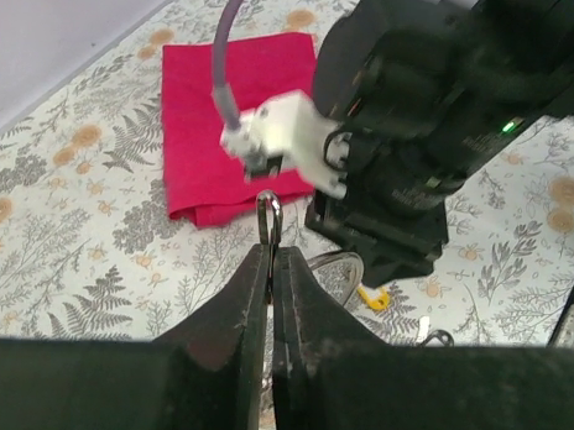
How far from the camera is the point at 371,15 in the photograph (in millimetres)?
211

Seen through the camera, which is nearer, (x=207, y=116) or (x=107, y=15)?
(x=207, y=116)

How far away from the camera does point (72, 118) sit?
2.174 feet

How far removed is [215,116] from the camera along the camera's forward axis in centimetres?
60.8

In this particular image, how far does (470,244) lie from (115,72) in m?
0.55

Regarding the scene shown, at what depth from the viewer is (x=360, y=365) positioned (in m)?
0.03

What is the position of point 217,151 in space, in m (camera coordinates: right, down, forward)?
(-0.083, -0.076, 0.570)

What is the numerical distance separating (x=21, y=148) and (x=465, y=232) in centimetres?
57.3

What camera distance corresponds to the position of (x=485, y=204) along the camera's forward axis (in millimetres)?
520

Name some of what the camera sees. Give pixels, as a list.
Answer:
- thin silver keyring [269,210]

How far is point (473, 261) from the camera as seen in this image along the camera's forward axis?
48.7cm

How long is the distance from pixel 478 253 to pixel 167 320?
0.32 metres

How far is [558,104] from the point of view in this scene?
0.23 metres

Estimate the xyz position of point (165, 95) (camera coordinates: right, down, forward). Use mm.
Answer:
(-166, -163, 648)

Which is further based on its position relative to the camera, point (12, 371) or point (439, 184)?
point (439, 184)

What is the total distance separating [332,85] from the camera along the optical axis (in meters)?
0.24

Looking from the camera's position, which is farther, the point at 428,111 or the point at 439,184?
the point at 439,184

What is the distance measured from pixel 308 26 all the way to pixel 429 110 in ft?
1.75
